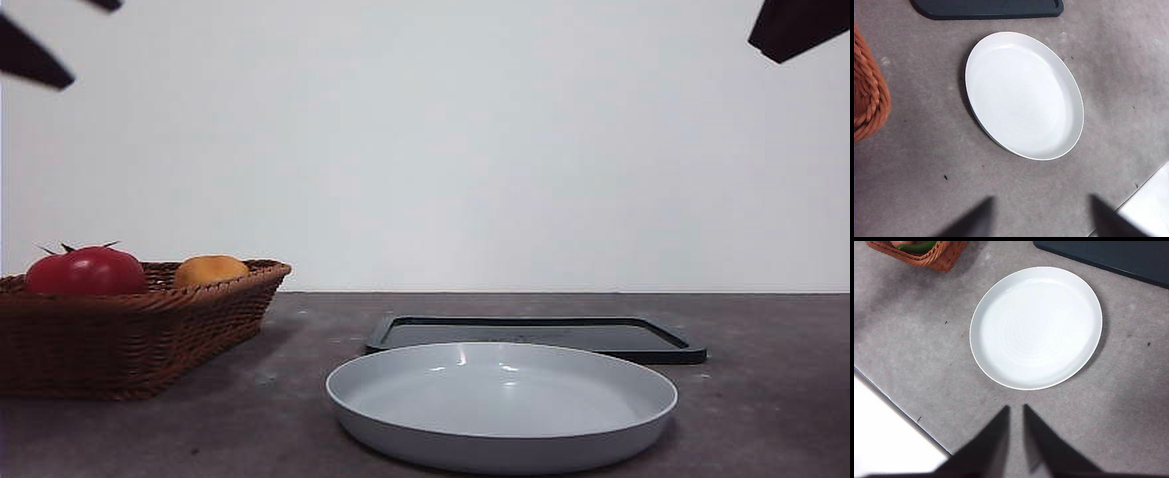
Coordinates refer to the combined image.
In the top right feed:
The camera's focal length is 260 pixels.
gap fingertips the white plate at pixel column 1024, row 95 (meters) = 0.26
